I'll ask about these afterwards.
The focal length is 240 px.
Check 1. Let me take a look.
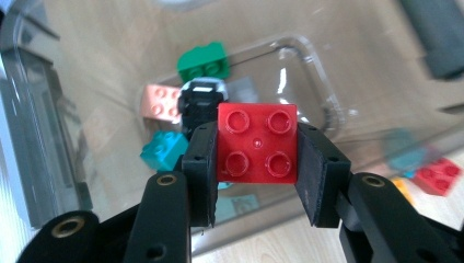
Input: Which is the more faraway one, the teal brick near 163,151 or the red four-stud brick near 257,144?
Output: The teal brick, it's more distant.
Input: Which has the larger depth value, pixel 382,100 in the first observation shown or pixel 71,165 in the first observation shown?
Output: Looks like pixel 382,100 in the first observation shown.
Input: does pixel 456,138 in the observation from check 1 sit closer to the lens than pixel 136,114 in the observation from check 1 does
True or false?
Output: True
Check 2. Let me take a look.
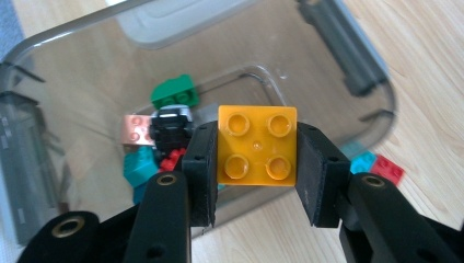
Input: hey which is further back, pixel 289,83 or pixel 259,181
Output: Pixel 289,83 is more distant.
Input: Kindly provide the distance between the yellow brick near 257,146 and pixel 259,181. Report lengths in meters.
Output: The distance is about 0.015 metres.
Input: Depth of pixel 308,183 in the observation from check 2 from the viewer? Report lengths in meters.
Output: 0.086 metres from the camera.
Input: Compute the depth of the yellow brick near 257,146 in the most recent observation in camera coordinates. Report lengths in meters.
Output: The camera is 0.105 metres from the yellow brick near 257,146 in the most recent observation.
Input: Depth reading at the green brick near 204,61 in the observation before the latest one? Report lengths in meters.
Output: Its depth is about 0.219 metres.
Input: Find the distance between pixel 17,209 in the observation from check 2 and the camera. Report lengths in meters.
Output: 0.149 metres or so.
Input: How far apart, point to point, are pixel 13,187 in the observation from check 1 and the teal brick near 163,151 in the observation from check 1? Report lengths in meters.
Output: It comes to 0.096 metres.
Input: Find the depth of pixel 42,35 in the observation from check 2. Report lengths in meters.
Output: About 0.161 metres.
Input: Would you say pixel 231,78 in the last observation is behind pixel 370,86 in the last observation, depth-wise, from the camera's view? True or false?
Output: True
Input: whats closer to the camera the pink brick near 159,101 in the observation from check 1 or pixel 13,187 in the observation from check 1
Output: Pixel 13,187 in the observation from check 1 is nearer.
